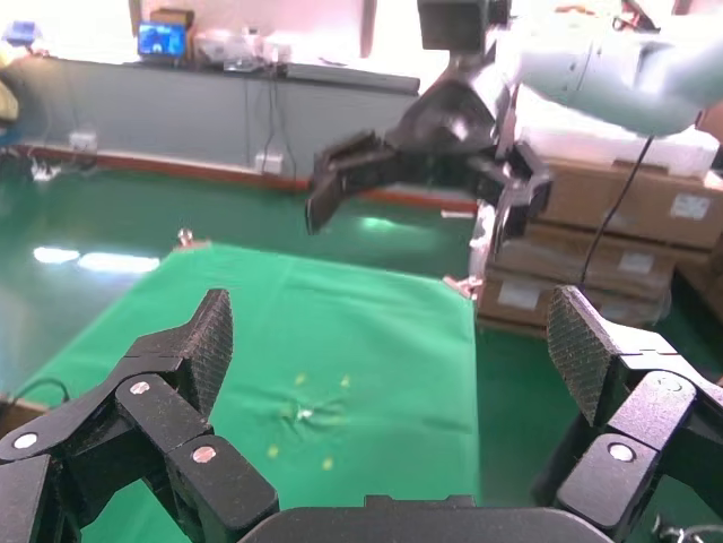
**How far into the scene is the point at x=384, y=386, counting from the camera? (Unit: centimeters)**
Roughly 65.8 cm

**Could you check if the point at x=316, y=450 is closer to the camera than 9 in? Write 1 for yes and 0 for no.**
0

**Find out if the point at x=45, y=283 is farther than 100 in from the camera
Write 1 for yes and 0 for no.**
0

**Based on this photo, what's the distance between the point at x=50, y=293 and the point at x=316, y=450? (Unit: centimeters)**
Roughly 190.8 cm

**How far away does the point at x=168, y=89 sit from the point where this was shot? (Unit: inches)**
Roughly 113.9 in

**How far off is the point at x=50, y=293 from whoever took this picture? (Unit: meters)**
Roughly 2.013 m

